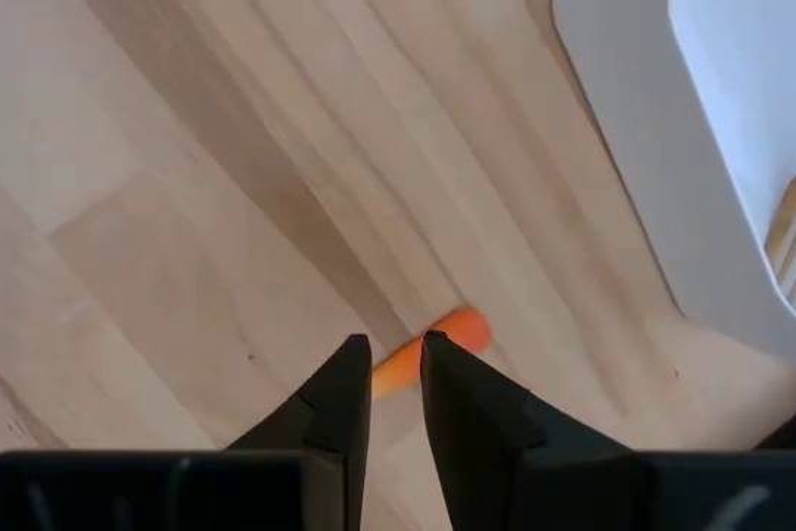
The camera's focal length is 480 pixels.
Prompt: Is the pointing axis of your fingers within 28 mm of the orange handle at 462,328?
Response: no

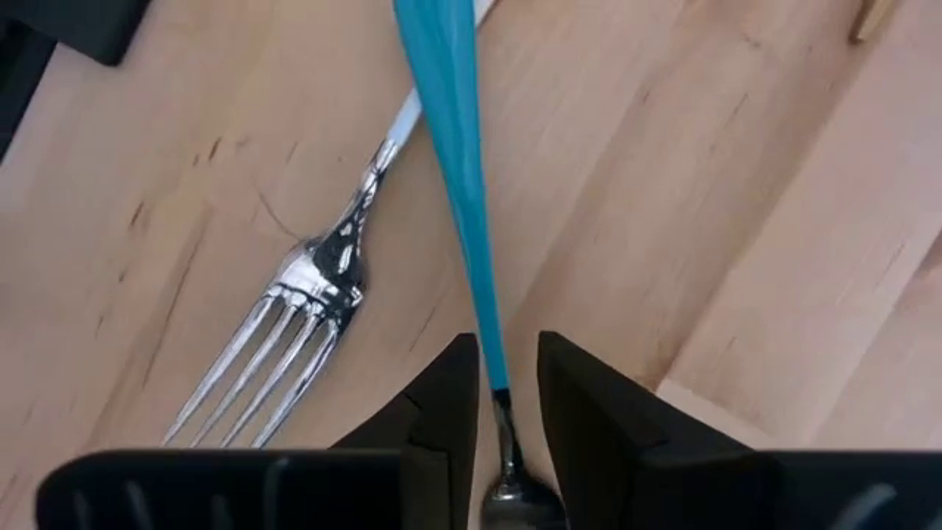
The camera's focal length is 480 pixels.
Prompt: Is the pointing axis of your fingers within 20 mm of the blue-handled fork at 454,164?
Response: no

